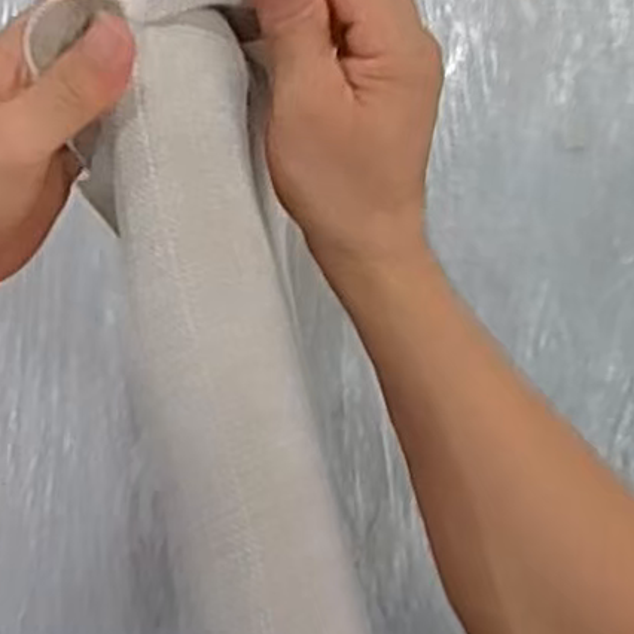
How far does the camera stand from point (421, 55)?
39.4cm

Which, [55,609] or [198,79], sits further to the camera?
[55,609]

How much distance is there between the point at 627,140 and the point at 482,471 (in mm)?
473

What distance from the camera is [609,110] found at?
0.800 meters

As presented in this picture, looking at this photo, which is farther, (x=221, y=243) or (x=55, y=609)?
(x=55, y=609)

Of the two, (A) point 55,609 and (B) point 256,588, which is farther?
(A) point 55,609

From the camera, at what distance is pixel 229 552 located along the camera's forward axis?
35.1 cm

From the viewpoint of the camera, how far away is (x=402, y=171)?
0.400 m

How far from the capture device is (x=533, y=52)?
806mm

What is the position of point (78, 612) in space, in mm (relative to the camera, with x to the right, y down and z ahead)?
(-198, 245, 801)

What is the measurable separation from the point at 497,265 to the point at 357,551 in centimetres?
25.2

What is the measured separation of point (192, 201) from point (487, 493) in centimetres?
16.8

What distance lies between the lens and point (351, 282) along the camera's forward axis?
417mm

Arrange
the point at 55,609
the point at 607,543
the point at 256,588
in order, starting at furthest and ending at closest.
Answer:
the point at 55,609 → the point at 607,543 → the point at 256,588

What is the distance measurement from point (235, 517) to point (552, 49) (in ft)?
1.896

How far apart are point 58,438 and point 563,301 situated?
0.427m

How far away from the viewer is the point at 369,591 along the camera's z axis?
77.4cm

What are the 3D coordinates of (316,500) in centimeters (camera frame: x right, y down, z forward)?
(0.0, 7.3, 38.9)

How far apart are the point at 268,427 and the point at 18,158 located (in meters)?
0.137

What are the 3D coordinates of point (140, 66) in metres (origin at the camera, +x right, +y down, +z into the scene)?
(-0.067, -0.095, 0.379)

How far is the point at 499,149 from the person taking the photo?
79.8 centimetres

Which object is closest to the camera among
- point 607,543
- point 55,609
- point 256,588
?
point 256,588

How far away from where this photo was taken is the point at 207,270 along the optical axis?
370mm
